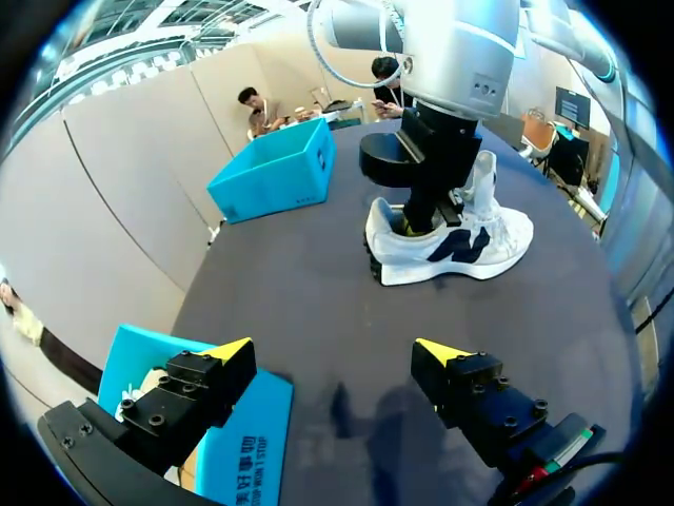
- How far away does point (x=182, y=95) sit from the point where this was shot? Roughly is fine.
- Approximately 1336 mm
- How far away does point (x=457, y=112) sit from the point where this was shot? Roughly is fine.
- Approximately 128 mm
- How far away does point (x=374, y=97) sit from the point where this was shot? Roughly is fine.
- Approximately 1871 mm
- How far away does point (x=443, y=353) sit from the point where this was shot? Roughly is fine.
- Approximately 82 mm
